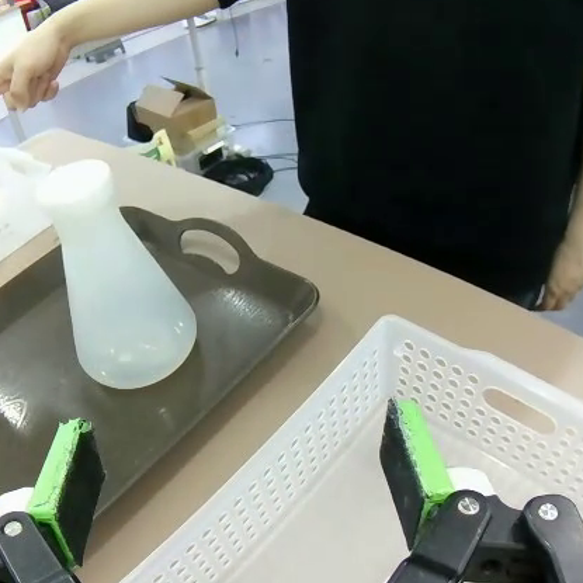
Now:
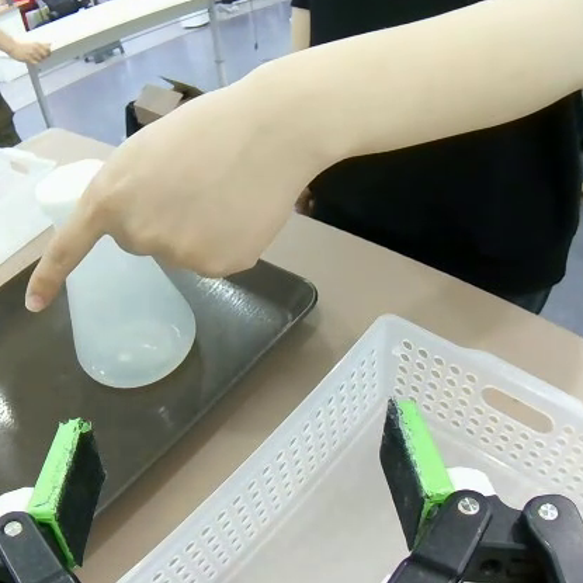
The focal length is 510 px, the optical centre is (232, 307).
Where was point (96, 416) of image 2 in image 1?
[96, 416]
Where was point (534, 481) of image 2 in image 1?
[536, 482]
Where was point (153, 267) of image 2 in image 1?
[153, 267]
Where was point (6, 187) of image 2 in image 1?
[6, 187]
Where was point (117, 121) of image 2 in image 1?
[118, 121]
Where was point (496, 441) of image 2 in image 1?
[498, 442]
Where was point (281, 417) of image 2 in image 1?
[282, 418]
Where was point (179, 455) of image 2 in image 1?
[179, 456]
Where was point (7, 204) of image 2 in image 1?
[8, 204]
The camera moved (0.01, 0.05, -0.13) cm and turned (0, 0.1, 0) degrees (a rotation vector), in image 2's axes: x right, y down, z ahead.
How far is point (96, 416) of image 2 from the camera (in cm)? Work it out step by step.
Match in image 1: (96, 416)
Lens distortion: small
With the camera's turn undone = (96, 416) rotated by (0, -0.1, 0) degrees = (95, 416)
Disparity in x = 95 - 96 = -1 px, too small to triangulate
Depth by eye ≈ 39.2 cm
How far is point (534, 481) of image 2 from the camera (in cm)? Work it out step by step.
Match in image 1: (536, 482)
Lens distortion: too large to triangulate
Depth by eye ≈ 28.7 cm
